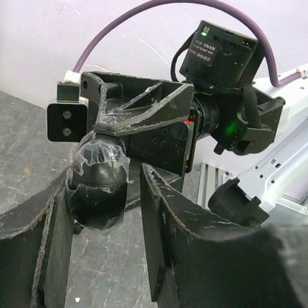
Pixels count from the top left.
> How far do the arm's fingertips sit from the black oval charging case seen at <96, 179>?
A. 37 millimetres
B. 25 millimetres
A. 37 millimetres
